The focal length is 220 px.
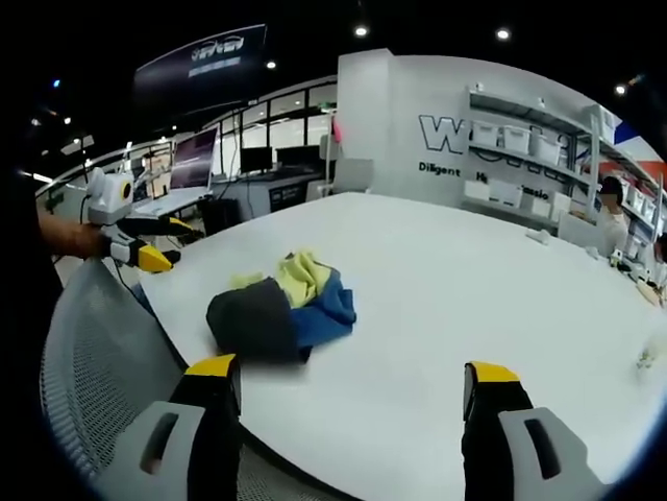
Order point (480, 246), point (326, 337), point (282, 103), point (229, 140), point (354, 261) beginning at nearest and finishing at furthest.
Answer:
point (326, 337)
point (354, 261)
point (480, 246)
point (282, 103)
point (229, 140)

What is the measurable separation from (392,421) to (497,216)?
2.653 m

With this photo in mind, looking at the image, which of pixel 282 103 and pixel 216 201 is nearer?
pixel 216 201

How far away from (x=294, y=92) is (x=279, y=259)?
4410 mm

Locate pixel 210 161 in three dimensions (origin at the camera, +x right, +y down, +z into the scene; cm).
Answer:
(-46.8, -34.4, 59.7)

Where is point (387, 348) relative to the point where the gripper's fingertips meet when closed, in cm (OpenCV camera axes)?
(4.1, 5.4, 13.1)

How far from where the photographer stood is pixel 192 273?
0.407m

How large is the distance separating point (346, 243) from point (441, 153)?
2.482m

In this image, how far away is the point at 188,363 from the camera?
20.7 centimetres

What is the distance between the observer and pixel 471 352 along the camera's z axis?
24.0 centimetres

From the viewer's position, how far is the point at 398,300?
34.9cm

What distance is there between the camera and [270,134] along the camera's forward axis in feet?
12.888

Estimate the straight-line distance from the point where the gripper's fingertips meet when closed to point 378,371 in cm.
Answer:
12.5

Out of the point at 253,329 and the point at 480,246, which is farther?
the point at 480,246

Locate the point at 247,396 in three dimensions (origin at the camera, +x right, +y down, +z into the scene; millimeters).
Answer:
(-104, 144, 185)

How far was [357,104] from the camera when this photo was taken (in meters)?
2.319

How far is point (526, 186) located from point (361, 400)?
2.970 metres

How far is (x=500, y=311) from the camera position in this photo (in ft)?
1.011

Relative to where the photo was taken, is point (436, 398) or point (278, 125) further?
point (278, 125)

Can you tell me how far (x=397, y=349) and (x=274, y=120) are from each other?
488.3 centimetres

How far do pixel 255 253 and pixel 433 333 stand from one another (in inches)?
16.72

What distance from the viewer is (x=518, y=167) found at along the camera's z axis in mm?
1866

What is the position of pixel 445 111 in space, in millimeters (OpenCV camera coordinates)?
(1242, -1857, 2057)

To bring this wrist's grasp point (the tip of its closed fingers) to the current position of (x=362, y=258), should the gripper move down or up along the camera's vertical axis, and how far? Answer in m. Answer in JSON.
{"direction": "up", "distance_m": 0.061}

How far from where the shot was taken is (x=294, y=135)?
3.668 meters

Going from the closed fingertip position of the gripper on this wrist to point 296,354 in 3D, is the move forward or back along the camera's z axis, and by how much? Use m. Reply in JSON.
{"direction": "forward", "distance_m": 0.089}

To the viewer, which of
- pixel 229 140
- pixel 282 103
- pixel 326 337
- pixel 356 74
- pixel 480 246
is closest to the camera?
pixel 326 337
